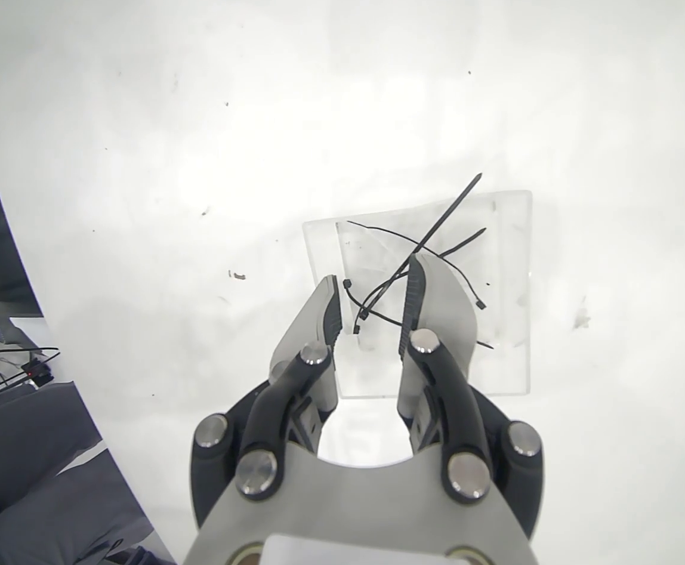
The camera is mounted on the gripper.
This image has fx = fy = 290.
The camera's distance to pixel 644,547 is greater than its distance to pixel 610,52 by 0.08 meters.
Going straight from pixel 424,9 to pixel 644,547 covers 0.39 meters.
Measured from the camera, pixel 292,75 is 0.14 meters away.
The depth of pixel 473,197 is 0.14 meters.
Going straight from pixel 292,75 to pixel 641,72 covers 0.16 meters.
Pixel 473,197 and pixel 610,52 are 0.08 meters apart.
